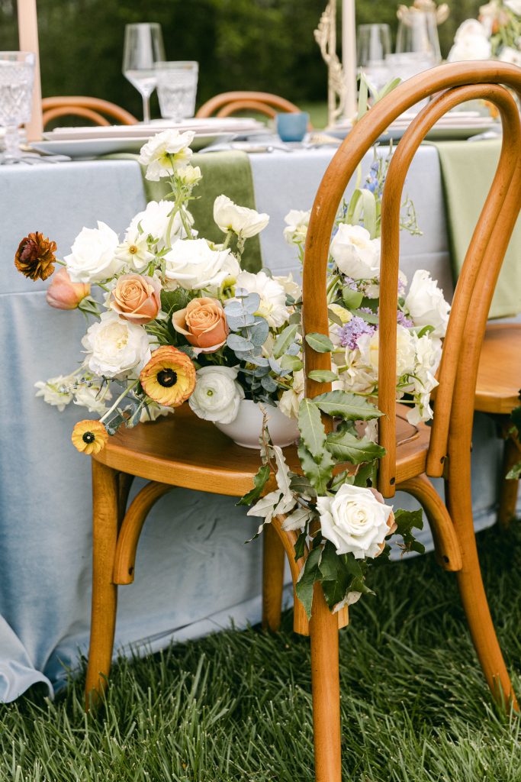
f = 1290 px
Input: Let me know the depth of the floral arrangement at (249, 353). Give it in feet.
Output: Approximately 5.2 feet
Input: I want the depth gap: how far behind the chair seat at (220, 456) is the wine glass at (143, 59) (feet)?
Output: Approximately 2.7 feet
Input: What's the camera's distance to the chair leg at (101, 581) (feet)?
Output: Approximately 5.9 feet
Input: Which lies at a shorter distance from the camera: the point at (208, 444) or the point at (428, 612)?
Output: The point at (208, 444)
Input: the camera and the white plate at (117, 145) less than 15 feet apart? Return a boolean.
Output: True
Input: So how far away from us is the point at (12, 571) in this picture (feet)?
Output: Approximately 6.3 feet
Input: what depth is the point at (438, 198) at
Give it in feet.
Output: Approximately 7.1 feet
